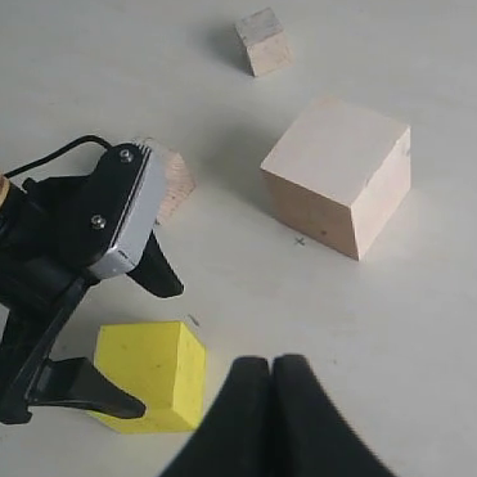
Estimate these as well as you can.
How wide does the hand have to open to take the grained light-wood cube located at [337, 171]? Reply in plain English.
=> Looks like 11.0 cm.
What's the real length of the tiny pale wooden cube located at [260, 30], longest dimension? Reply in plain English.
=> Approximately 5.5 cm.
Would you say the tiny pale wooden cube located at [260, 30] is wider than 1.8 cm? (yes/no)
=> Yes
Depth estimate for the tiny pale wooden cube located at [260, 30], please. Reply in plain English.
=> About 60.2 cm from the camera.
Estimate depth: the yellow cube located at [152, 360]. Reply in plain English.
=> It's roughly 42.1 cm from the lens.
